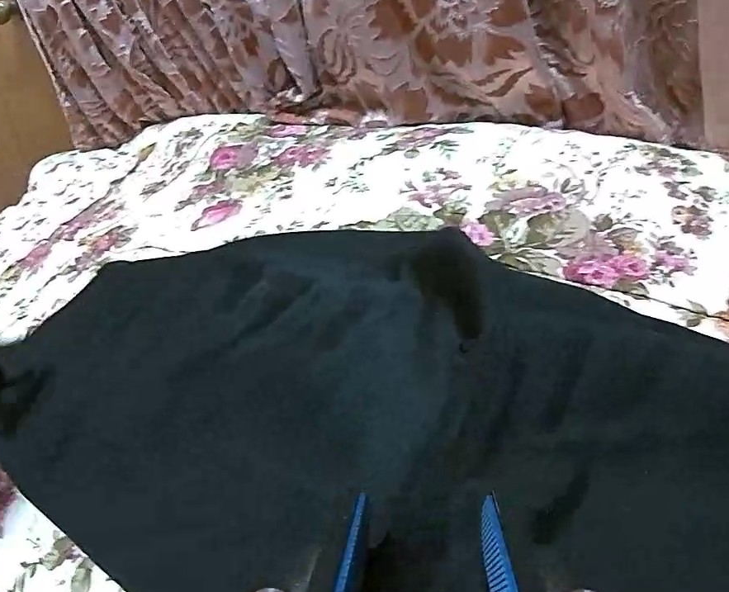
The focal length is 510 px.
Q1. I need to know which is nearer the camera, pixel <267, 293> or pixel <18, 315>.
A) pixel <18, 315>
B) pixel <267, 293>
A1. B

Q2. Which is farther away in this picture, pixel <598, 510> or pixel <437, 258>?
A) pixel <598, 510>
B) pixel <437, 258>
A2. B

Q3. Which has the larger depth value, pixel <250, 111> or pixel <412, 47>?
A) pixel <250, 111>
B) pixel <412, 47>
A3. A

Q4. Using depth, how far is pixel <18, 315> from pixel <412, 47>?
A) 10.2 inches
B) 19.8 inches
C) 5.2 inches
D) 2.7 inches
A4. B

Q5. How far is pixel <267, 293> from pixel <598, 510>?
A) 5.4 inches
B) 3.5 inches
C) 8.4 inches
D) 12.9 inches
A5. C

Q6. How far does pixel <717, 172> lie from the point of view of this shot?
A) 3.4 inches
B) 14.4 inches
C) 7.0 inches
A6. B

